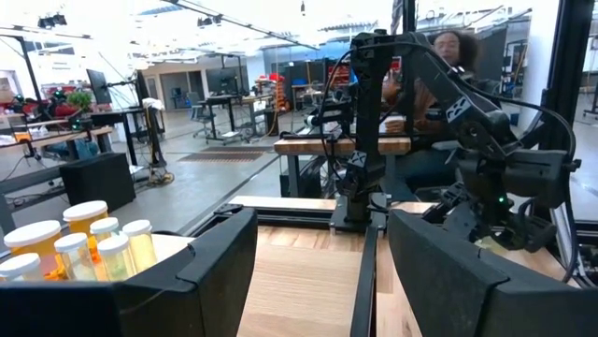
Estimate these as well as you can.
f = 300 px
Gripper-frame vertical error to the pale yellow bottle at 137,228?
Move the gripper 11 cm down.
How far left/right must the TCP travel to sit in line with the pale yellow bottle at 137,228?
18 cm left, more or less.
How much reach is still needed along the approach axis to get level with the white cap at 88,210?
Approx. 23 cm.
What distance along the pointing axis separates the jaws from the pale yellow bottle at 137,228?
Still 18 cm.
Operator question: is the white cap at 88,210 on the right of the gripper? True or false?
False.
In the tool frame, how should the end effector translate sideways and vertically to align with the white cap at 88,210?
Shift 27 cm left and 11 cm down.
